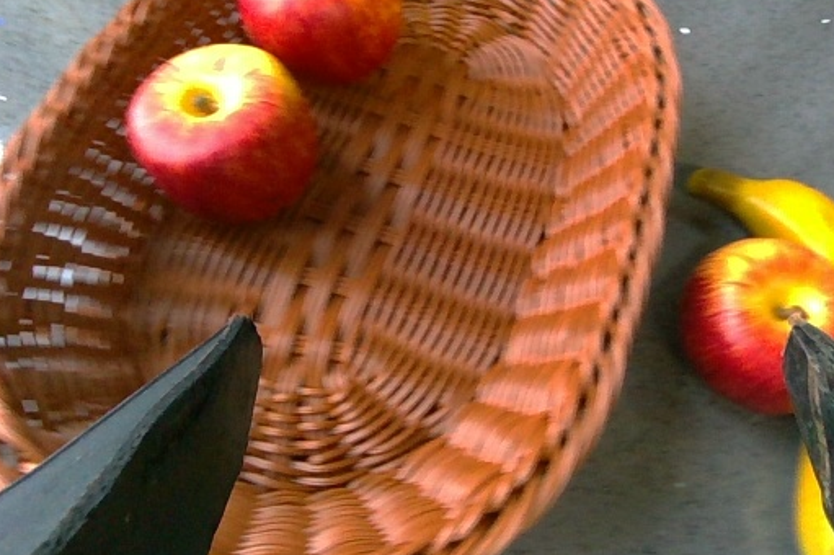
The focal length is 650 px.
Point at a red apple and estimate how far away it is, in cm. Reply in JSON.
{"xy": [219, 121], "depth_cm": 24.3}
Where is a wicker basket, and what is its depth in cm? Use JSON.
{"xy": [444, 299], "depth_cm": 28.2}
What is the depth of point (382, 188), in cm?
30.4
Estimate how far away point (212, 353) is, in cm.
8.7
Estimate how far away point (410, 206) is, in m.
0.301
